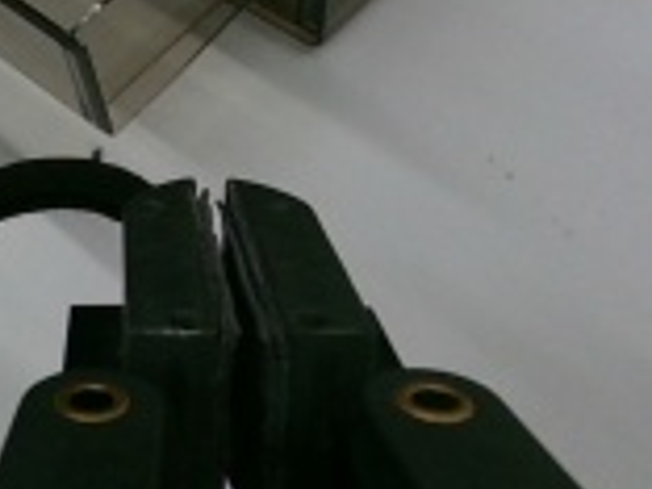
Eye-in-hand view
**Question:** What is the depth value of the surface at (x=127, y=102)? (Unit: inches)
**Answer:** Around 7.6 in.

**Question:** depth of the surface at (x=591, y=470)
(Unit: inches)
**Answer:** I'd estimate 7.8 in.

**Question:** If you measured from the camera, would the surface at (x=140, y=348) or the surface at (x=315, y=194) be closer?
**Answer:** The surface at (x=140, y=348) is in front.

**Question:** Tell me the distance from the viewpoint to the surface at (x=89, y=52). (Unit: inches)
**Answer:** The camera is 6.8 in from the surface at (x=89, y=52).

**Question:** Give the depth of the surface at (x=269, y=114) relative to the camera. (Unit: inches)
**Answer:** It's about 9.5 in away.

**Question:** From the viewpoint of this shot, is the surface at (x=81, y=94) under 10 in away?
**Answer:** yes

